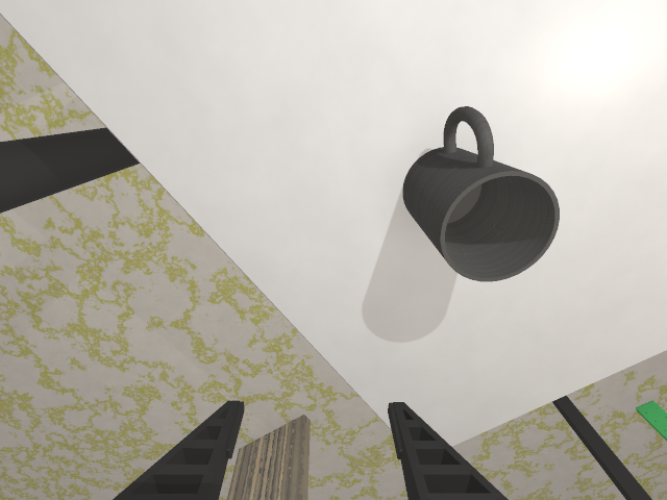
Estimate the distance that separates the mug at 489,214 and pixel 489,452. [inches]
85.4 in.
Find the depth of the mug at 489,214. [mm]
297 mm.
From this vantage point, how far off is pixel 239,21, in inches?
10.2 in.
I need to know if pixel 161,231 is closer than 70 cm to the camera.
No.
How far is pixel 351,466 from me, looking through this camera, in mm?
1935 mm.
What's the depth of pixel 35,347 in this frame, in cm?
150.5 cm.
